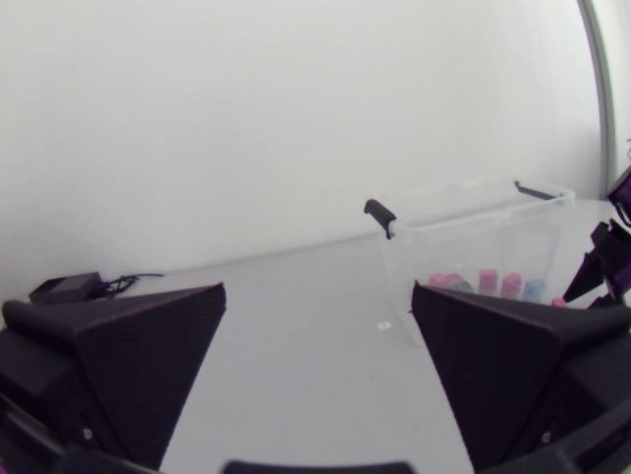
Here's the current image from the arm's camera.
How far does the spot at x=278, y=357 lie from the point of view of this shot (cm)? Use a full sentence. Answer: The camera sees the spot at x=278, y=357 at a depth of 39.8 centimeters.
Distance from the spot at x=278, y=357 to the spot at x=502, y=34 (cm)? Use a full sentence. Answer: Between the spot at x=502, y=34 and the spot at x=278, y=357, the distance is 109.1 centimeters.
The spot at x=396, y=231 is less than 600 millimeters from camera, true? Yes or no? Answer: yes
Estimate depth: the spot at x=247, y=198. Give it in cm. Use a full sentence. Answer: The spot at x=247, y=198 has a depth from the camera of 71.7 centimeters.
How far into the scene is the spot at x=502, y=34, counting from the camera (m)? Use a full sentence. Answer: In camera coordinates, the spot at x=502, y=34 has a depth of 0.663 meters.
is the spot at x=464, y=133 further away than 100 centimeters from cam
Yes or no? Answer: no
